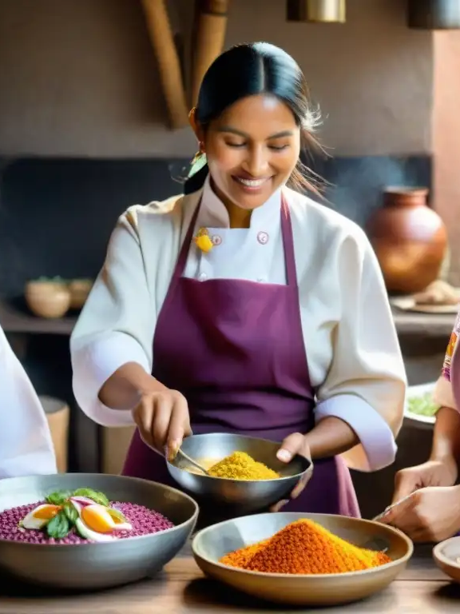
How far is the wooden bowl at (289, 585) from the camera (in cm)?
180.2
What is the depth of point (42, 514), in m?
1.83
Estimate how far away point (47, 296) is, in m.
4.79
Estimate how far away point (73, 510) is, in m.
1.79
